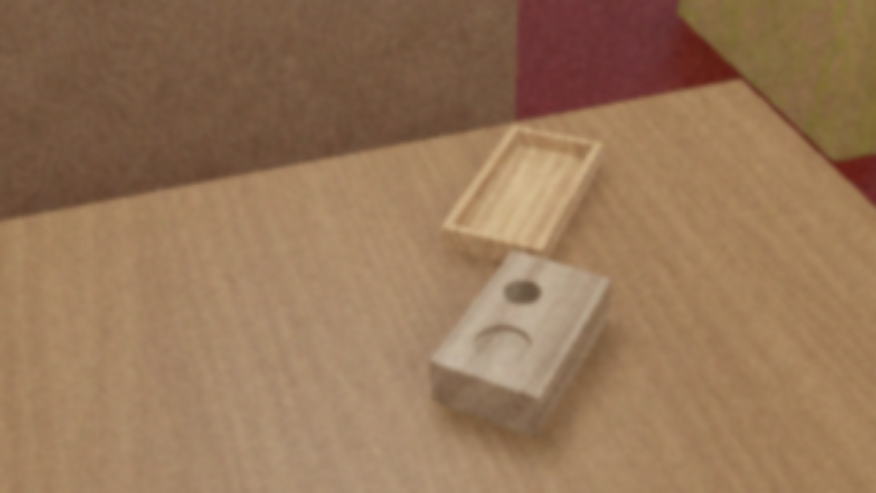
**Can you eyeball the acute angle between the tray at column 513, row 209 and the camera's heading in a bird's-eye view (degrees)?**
24°

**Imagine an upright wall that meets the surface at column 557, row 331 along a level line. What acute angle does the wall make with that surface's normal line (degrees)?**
1°

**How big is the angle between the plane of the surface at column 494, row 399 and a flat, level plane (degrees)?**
89°

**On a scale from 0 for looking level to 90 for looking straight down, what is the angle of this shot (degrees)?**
38°

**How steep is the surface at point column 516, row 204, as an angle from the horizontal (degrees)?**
0°

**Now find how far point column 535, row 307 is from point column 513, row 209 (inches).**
3 in

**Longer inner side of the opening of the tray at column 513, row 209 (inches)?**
3 in

